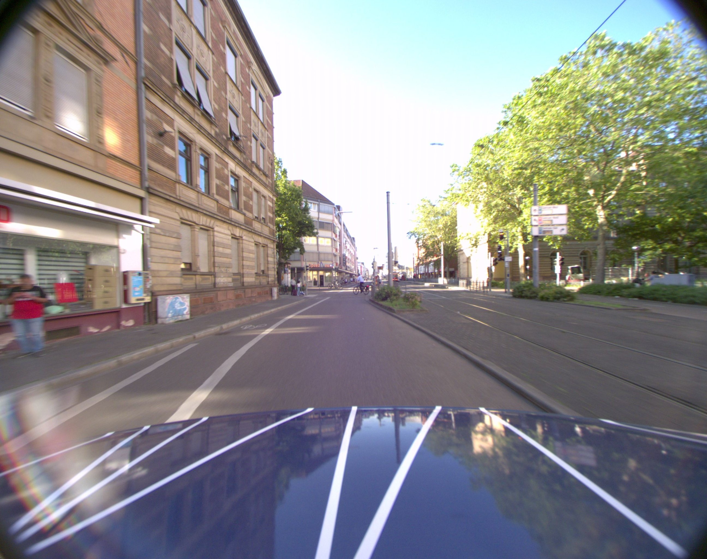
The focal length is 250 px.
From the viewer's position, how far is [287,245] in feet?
107

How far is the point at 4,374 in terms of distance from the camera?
4.62 meters

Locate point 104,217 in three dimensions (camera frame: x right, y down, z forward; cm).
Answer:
(-658, -168, 652)

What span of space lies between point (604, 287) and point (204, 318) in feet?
80.7

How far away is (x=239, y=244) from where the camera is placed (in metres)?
14.9

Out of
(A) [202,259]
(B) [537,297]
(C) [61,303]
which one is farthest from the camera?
(B) [537,297]

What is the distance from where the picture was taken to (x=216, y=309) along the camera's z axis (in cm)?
1216

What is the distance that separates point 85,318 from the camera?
6746mm

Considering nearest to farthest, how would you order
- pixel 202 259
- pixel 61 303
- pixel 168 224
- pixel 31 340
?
pixel 31 340, pixel 61 303, pixel 168 224, pixel 202 259

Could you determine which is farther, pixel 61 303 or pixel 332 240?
pixel 332 240

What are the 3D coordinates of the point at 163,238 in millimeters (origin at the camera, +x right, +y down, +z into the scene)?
(-7190, -1631, 9316)

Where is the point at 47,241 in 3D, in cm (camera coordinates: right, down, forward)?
(-739, -98, 597)

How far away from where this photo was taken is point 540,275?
116 ft

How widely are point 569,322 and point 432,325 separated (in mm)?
4004

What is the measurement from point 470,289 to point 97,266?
23.3 m

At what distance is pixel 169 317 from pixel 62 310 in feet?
8.96

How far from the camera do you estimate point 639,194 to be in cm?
1802

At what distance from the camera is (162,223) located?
9.33 meters

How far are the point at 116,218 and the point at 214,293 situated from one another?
5.78 metres

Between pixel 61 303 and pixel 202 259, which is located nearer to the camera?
pixel 61 303

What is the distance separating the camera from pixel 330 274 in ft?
159

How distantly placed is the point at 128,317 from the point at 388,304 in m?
9.71

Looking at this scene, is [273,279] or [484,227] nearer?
[273,279]
